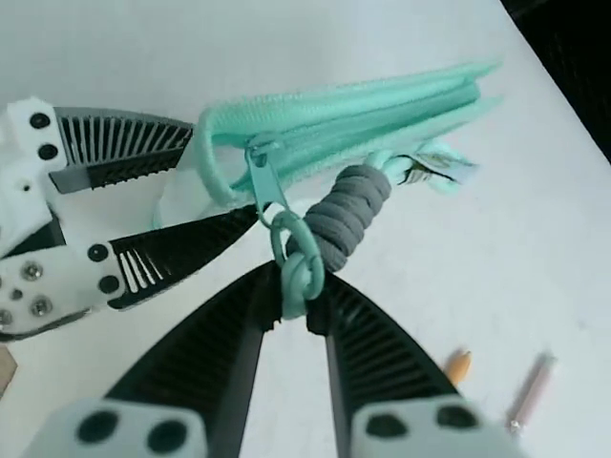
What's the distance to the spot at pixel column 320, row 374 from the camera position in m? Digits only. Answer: 0.328
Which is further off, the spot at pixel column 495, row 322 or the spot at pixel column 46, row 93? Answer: spot at pixel column 495, row 322
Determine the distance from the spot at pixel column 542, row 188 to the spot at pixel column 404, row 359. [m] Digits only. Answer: 0.360
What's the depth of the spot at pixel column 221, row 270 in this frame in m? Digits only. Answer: 0.322
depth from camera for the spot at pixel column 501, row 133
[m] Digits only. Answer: 0.394
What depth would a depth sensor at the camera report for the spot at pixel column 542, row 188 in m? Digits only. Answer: 0.394
